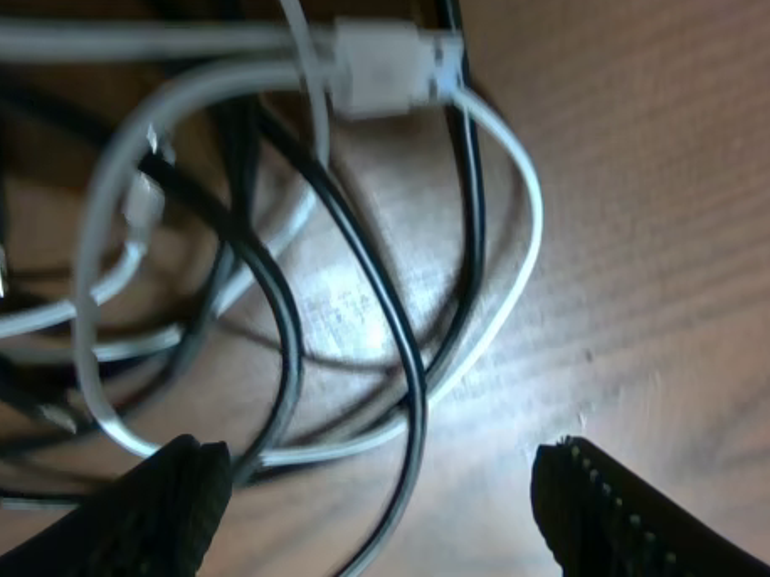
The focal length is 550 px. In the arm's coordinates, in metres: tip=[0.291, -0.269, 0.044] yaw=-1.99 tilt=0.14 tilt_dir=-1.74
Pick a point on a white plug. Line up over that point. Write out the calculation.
White plug: pixel (397, 74)
Spot straight below the gripper: (353, 322)
Offset right in the picture ≈ 0.007 m
Offset up in the picture ≈ 0.062 m
Picture right, in the arm's axes = (cos(yaw), sin(yaw)) = (cos(-1.99), sin(-1.99)) = (-0.407, -0.913)
Picture up, in the arm's axes = (-sin(yaw), cos(yaw)) = (0.913, -0.407)
Move = offset right × picture right + offset up × picture up = 0.007 × (-0.407, -0.913) + 0.062 × (0.913, -0.407) = (0.054, -0.032) m
Goal = tip + move = (0.291, -0.269) + (0.054, -0.032) = (0.345, -0.301) m
Length of the move = √(0.054² + (-0.032)²) = 0.063 m
Lined up already (within 0.02 m)? 0.063 ≥ 0.02, so no
